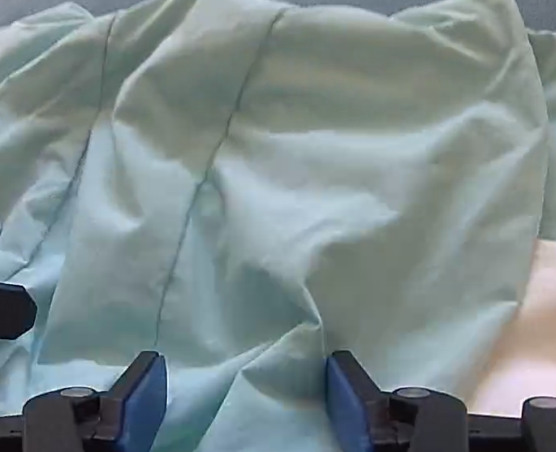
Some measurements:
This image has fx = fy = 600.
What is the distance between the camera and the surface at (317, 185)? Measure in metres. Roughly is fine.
0.18
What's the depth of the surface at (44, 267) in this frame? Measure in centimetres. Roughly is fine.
21
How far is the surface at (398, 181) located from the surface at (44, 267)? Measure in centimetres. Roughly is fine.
13
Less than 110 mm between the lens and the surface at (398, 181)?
no
